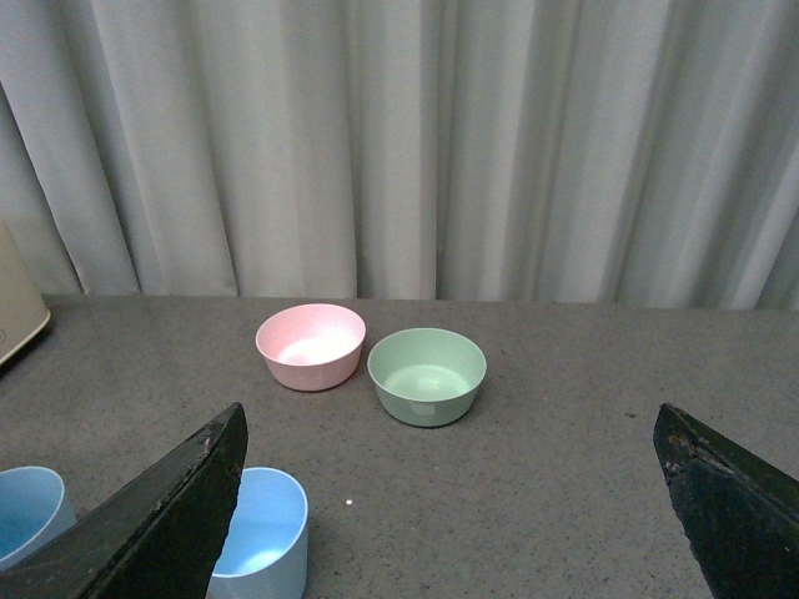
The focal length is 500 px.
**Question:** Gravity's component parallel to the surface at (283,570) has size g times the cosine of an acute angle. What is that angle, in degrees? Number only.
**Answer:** 5

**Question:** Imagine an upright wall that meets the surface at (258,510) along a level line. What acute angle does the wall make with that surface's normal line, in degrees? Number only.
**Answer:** 83

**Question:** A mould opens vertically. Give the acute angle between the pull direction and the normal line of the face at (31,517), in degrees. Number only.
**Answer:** 71

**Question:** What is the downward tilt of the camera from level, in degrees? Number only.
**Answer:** 29

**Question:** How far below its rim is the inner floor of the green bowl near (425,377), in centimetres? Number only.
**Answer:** 4.5

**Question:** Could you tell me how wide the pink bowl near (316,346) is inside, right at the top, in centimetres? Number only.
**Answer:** 11.5

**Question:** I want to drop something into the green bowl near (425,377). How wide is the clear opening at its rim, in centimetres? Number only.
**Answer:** 11.3

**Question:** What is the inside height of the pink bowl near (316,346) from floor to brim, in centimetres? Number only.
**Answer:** 4.5

